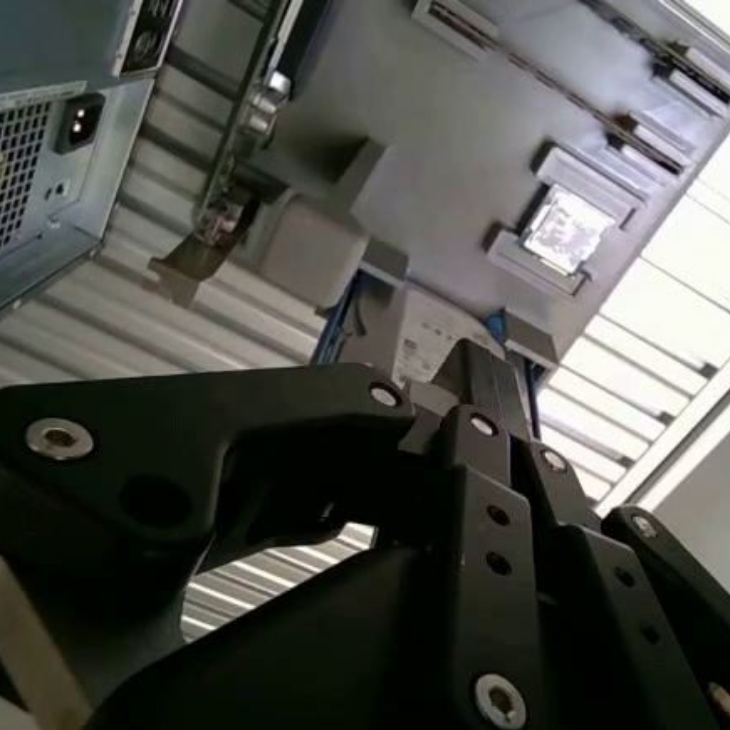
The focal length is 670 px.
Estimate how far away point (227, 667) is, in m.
0.060
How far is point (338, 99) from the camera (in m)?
0.316
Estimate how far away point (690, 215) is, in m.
0.350
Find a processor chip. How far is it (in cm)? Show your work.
Position in the image: (564, 234)
Endpoints: (546, 261), (585, 202)
Span in the image = sqrt((585 - 546)**2 + (261 - 202)**2) = 71 px
True span ~ 3.5 cm
Distance = focal length * true span / span in the image = 670 * 3.5 / 71 = 33.0 cm
